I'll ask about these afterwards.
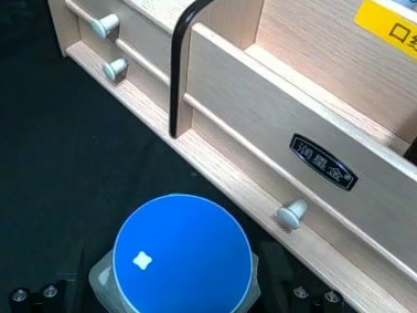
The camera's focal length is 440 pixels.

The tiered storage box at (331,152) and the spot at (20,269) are sixteen centimetres apart.
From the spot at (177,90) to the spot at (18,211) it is eleven centimetres.
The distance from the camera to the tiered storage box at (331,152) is eighteen centimetres.
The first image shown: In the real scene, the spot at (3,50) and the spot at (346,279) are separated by twenty-six centimetres, point to point.
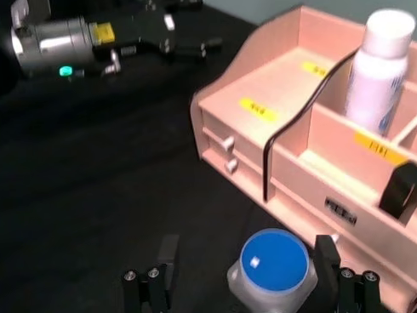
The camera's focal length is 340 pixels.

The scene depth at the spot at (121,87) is fifty-six centimetres.
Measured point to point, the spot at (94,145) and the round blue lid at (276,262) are thirty-one centimetres apart.
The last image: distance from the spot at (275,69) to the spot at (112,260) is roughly twenty-eight centimetres
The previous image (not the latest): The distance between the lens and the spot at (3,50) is twenty-nine centimetres.
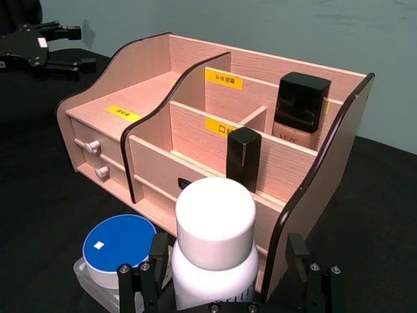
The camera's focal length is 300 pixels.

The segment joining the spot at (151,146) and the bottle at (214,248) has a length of sixteen centimetres.
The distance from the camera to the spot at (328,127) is twenty-seven centimetres.
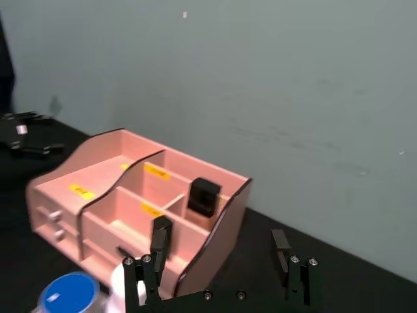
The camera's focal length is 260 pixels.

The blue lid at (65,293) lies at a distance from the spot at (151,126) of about forty-five centimetres.
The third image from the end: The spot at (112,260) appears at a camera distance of thirty-five centimetres.
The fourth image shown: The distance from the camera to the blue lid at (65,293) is twenty-seven centimetres.
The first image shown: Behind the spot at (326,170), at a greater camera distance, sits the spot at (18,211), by four centimetres.
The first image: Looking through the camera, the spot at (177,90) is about twenty-two centimetres away.
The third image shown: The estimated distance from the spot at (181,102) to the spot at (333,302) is twenty-four centimetres.
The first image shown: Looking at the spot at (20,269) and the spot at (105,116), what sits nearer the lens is the spot at (20,269).
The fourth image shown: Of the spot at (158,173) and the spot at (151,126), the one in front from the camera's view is the spot at (158,173).
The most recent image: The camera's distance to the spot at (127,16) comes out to sixty centimetres.
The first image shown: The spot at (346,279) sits twenty-two centimetres from the camera.
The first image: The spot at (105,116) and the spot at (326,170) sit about fourteen centimetres from each other.
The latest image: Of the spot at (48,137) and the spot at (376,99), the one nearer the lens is the spot at (376,99).
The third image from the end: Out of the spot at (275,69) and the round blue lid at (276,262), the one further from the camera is the spot at (275,69).
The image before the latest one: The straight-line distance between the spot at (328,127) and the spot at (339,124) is five centimetres.
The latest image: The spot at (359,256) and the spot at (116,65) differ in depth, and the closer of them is the spot at (359,256).
